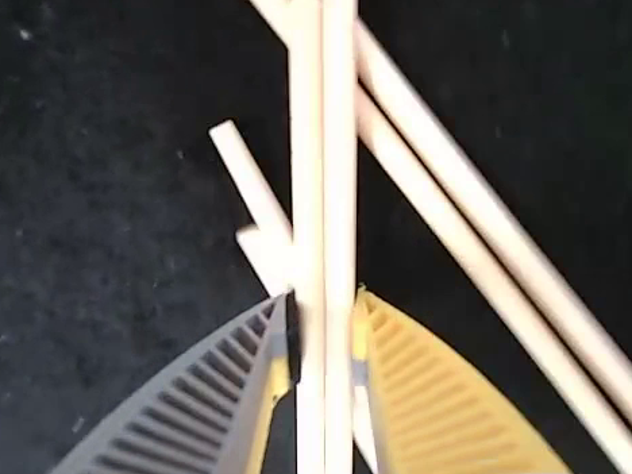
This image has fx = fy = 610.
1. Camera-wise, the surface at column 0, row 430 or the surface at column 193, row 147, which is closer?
the surface at column 193, row 147
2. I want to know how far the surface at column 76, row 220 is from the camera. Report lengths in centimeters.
12.2 cm
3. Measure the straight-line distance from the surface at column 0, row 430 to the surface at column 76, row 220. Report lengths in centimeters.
5.6 cm
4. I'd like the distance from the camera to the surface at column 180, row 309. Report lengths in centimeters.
12.8 cm
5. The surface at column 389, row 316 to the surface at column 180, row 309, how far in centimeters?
4.4 cm
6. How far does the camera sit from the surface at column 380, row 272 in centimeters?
12.2 cm
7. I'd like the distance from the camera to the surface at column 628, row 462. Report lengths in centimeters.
13.2 cm
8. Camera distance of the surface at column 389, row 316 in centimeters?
11.6 cm
